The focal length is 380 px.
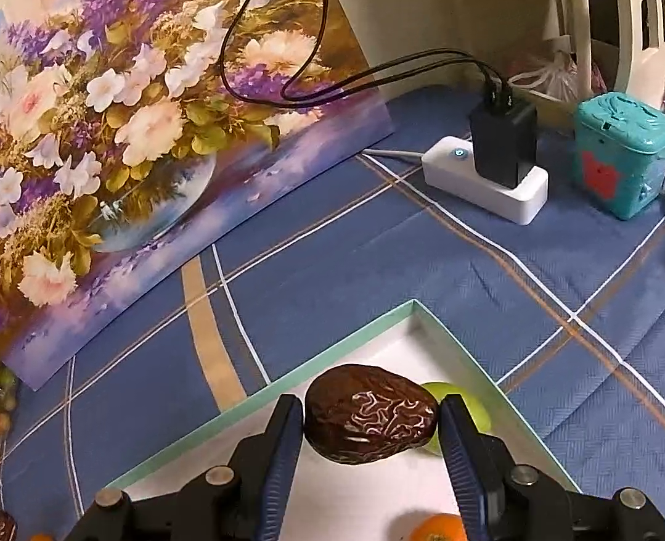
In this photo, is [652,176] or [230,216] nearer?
[652,176]

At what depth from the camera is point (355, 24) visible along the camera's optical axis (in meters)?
0.421

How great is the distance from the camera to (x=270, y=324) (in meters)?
0.302

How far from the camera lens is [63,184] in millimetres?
319

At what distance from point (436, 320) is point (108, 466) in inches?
12.19

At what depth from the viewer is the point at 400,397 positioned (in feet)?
0.359

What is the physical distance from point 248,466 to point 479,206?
301 mm

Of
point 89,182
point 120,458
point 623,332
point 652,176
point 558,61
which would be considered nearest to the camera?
point 623,332

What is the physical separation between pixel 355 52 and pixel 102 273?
37.1 cm

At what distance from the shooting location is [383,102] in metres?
0.412

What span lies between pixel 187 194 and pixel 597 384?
0.403m

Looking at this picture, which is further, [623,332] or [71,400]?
[71,400]

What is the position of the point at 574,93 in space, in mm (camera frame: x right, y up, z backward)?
(312, 247, -389)

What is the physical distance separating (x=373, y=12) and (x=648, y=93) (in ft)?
1.138

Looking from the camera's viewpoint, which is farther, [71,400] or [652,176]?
[71,400]

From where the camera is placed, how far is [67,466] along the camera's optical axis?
0.283 m

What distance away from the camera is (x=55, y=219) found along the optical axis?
32.9cm

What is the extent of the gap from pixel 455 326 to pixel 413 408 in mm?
153

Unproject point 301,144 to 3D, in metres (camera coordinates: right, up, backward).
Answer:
(-0.036, 0.139, -0.402)

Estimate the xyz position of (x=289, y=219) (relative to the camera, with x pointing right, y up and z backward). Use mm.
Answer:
(-45, 52, -389)

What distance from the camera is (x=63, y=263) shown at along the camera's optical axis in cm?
35.0

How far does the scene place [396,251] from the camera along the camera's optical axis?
31.0cm

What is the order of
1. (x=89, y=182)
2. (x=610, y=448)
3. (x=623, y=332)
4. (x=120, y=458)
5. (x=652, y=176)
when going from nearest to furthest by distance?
(x=610, y=448) < (x=623, y=332) < (x=652, y=176) < (x=120, y=458) < (x=89, y=182)
